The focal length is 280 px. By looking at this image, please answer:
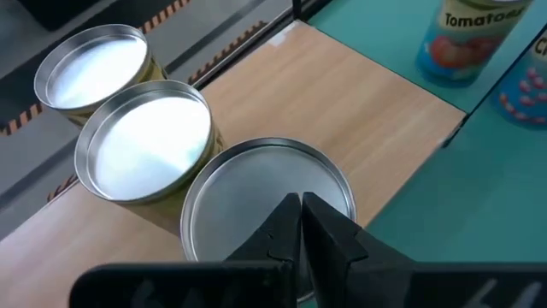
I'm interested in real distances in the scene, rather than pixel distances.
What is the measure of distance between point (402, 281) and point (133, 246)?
21.6 centimetres

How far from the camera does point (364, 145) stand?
0.732 ft

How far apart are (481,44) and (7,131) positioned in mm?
2064

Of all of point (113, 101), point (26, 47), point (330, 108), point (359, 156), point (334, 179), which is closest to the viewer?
point (334, 179)

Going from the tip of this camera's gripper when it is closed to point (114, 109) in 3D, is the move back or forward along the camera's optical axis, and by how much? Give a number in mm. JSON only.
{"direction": "forward", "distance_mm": 32}

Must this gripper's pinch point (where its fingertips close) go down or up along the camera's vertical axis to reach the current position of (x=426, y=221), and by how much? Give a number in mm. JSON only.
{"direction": "down", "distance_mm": 35}

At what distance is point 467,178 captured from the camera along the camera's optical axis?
245 millimetres

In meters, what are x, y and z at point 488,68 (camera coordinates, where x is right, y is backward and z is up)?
(0.229, -0.295, 0.095)

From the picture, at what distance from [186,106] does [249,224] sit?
0.223 ft

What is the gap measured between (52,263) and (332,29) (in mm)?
370

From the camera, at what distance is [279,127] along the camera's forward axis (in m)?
0.241

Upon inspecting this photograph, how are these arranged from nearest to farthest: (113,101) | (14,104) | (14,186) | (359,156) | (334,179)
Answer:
(334,179), (113,101), (359,156), (14,186), (14,104)

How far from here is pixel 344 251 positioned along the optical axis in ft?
0.205

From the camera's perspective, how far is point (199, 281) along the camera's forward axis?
0.035m

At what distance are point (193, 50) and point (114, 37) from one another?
159.3cm

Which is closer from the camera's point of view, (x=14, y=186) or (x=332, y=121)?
(x=332, y=121)

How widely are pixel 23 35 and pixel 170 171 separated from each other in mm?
2590

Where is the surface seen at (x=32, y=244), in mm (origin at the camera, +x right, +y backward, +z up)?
(-192, -217, -69)

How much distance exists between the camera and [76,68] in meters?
0.162

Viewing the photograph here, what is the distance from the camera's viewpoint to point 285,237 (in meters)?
0.069

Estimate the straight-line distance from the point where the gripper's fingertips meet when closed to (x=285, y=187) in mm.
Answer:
10

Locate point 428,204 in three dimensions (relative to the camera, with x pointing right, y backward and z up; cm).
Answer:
(13.2, -23.8, -4.2)

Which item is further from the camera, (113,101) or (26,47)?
(26,47)

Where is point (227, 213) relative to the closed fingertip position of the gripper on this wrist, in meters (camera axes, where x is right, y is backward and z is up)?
(-0.031, -0.008, -0.005)

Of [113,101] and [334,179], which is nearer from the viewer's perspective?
[334,179]

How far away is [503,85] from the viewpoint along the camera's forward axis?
26.0 cm

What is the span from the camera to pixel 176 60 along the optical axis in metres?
1.595
